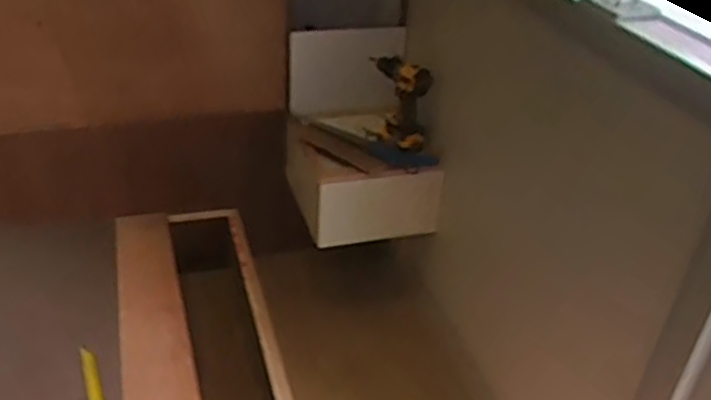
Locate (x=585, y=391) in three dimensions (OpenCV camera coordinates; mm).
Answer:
(517, 432, 1558)

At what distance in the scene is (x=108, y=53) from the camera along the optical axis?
1779 mm

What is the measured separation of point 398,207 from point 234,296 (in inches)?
21.10

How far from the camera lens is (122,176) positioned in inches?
75.75

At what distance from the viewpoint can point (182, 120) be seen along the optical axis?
187.3 centimetres

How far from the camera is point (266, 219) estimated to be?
76.86 inches

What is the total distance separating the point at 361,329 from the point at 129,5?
41.61 inches

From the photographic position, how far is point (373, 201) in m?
1.702

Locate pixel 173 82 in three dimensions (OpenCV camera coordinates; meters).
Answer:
(-0.481, -0.312, 1.830)

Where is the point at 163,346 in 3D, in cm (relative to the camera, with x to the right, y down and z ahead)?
(-43.0, 32.9, 155.1)

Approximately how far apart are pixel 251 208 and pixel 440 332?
627 mm

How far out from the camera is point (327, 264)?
194.5 cm

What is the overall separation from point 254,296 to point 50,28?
83.8 centimetres

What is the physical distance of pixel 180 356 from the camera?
1540 millimetres

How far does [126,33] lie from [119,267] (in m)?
0.594

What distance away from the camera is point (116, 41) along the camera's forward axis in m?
1.768

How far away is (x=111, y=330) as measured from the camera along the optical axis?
5.070 ft

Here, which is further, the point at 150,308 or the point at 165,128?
the point at 165,128

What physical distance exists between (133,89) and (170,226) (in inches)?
15.16
